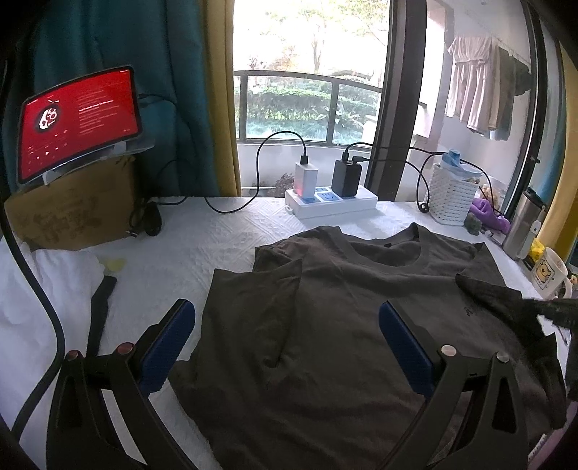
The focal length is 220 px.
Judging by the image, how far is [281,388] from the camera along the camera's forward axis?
0.153 m

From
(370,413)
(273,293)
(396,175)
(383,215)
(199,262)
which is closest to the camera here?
(370,413)

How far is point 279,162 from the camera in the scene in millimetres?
1755

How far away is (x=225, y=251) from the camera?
0.988 ft

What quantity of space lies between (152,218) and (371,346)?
0.362m

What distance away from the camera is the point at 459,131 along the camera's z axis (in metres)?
1.601

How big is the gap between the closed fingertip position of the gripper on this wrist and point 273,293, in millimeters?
100

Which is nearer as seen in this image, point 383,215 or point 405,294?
point 405,294

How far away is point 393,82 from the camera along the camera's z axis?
371mm

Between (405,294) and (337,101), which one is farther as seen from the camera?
(337,101)

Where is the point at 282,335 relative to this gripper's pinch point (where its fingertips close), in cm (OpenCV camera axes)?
(-0.5, 5.4, 6.2)

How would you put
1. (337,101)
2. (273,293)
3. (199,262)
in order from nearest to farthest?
(273,293)
(199,262)
(337,101)

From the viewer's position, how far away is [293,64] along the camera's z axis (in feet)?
4.574

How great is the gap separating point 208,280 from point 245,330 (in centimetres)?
9.3

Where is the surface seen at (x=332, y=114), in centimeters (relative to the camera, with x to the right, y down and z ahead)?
(38.9, -109.5, 171.0)

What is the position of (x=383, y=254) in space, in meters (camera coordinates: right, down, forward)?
(0.142, 0.023, 0.307)

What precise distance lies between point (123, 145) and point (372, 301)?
1.348 feet

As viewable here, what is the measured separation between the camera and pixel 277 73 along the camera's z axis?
1.428 m

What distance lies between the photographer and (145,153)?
342mm

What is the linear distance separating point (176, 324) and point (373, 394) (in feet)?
0.584

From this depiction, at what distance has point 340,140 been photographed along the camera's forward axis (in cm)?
187.1

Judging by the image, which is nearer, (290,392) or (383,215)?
(290,392)

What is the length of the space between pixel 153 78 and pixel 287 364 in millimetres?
467

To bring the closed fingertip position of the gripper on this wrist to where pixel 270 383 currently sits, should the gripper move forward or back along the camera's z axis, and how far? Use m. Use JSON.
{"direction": "forward", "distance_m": 0.025}

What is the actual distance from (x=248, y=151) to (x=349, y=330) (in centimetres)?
171.0

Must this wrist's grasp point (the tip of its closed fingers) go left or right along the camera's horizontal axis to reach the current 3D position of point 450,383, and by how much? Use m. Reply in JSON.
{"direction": "right", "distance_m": 0.051}

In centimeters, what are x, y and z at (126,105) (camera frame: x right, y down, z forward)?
(-26.9, -22.2, 24.6)
